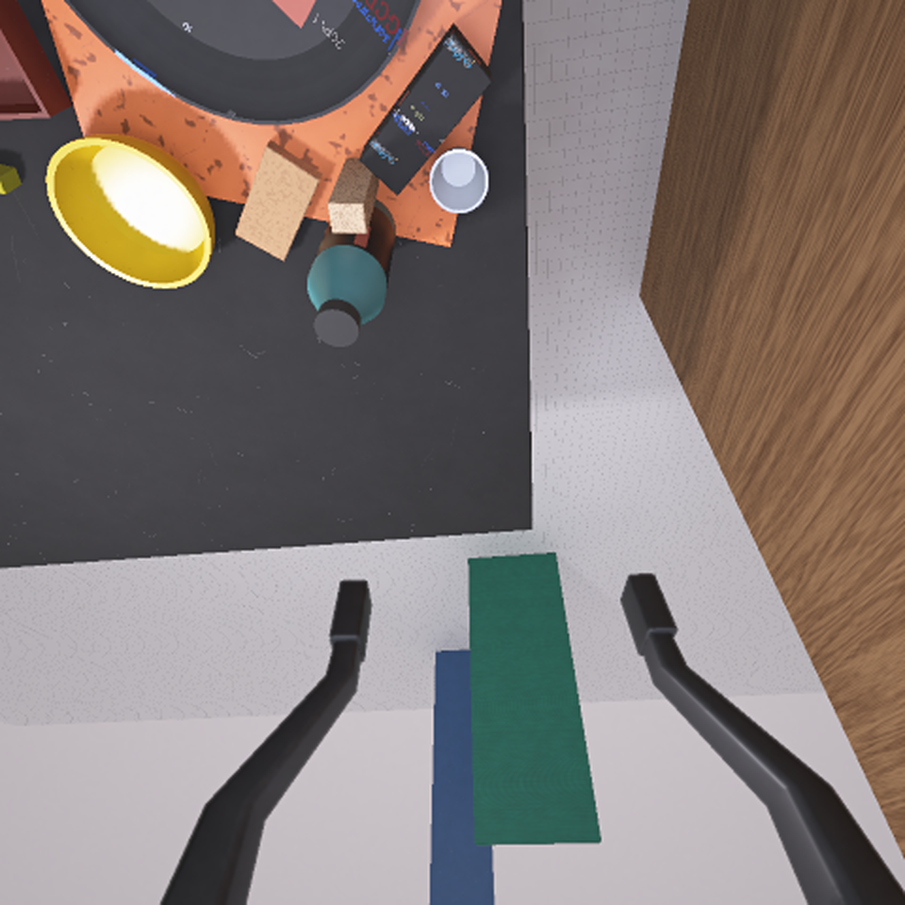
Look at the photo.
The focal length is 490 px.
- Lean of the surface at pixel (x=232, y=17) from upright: 90 degrees
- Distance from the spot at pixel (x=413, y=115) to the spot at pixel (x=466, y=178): 72 millimetres
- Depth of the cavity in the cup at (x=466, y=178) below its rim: 31 millimetres
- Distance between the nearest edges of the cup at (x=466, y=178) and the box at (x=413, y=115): 5 millimetres
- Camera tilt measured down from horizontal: 42 degrees
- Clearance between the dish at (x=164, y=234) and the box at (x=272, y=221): 16 millimetres
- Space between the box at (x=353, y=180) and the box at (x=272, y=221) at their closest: 21 millimetres
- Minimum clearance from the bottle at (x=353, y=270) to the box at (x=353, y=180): 8 millimetres
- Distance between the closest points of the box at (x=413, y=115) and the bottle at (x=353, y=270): 26 millimetres
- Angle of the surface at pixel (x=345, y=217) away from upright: 90 degrees
